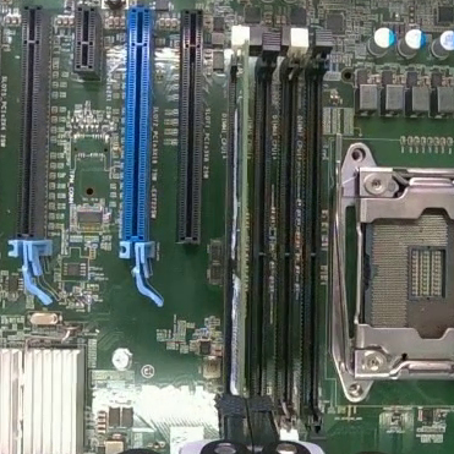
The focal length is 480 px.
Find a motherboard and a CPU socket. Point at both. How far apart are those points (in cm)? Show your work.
Motherboard: at (158, 176), depth ≈ 19.1 cm
CPU socket: at (431, 300), depth ≈ 19.1 cm
Difference in the image plane ≈ 11.9 cm
Depth difference = 19.1 - 19.1 = 0.0 cm
Straight-line distance = √(difference in the image plane² + depth difference²) = √(11.9² + 0.0²) = 11.9 cm
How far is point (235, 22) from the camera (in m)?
0.194
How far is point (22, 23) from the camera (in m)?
0.184
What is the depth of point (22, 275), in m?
0.189
